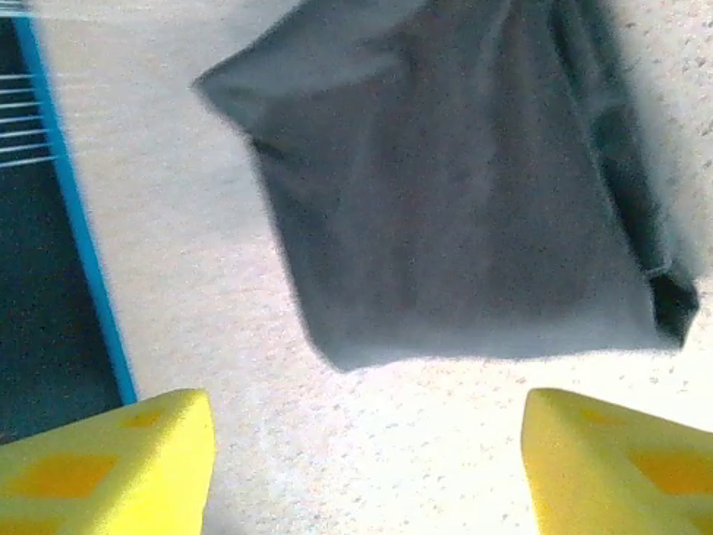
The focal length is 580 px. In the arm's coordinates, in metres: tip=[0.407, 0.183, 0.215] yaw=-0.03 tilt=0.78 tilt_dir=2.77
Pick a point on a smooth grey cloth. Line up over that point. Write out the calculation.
Smooth grey cloth: pixel (435, 113)
Where the gripper would land: (696, 206)
Gap right in the image ≈ -0.096 m
Gap up in the image ≈ 0.037 m
Image right, in the arm's axes = (cos(yaw), sin(yaw)) = (cos(-0.03), sin(-0.03)) = (1.000, -0.030)
Image up, in the arm's axes = (-sin(yaw), cos(yaw)) = (0.030, 1.000)
Move = gap right × image right + gap up × image up = -0.096 × (1.000, -0.030) + 0.037 × (0.030, 1.000) = (-0.095, 0.040) m
New position = tip + move = (0.407, 0.183) + (-0.095, 0.040) = (0.312, 0.223) m
Distance to move = √((-0.095)² + 0.040²) = 0.103 m
Lined up before moving (within 0.02 m)? 0.103 ≥ 0.02, so no
